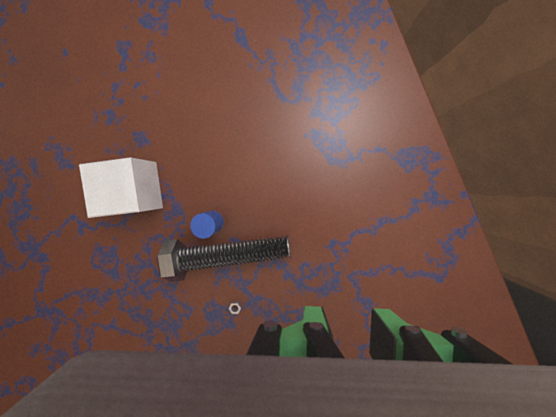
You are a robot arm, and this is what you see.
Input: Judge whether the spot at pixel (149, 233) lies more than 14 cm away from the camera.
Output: Yes
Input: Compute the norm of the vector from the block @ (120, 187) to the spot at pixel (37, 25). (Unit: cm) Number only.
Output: 18
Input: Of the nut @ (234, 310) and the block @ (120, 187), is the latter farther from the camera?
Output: No
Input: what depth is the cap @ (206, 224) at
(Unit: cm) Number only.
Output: 22
